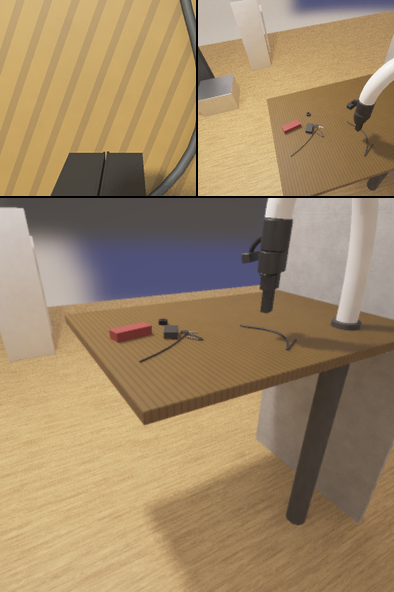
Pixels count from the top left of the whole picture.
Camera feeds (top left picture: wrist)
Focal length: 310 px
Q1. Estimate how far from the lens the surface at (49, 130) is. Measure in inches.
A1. 8.2

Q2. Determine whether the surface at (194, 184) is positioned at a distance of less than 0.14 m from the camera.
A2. no

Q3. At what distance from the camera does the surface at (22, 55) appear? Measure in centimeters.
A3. 19.8

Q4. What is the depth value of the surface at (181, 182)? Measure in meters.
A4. 0.213

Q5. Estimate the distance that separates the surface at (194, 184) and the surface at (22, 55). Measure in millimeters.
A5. 143

